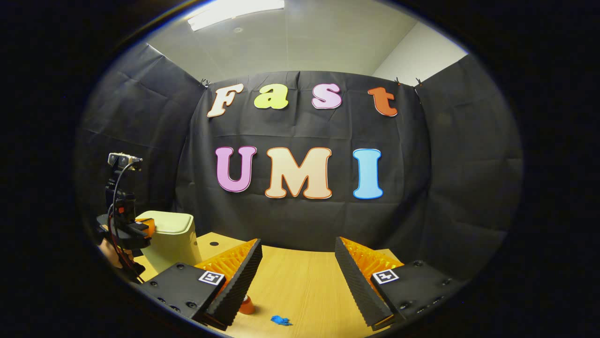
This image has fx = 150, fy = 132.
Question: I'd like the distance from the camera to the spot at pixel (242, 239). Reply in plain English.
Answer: The camera sees the spot at pixel (242, 239) at a depth of 83.1 centimeters.

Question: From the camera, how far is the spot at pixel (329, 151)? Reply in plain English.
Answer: In this image, the depth of the spot at pixel (329, 151) is roughly 75.7 centimeters.

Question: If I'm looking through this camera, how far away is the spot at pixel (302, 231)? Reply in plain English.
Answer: The range from the camera to the spot at pixel (302, 231) is 77.0 centimeters.

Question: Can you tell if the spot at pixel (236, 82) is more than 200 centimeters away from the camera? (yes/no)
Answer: no

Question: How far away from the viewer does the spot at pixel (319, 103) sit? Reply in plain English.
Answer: The spot at pixel (319, 103) appears at a camera distance of 80.1 centimeters.

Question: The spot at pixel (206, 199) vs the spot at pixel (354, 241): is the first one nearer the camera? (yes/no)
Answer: no

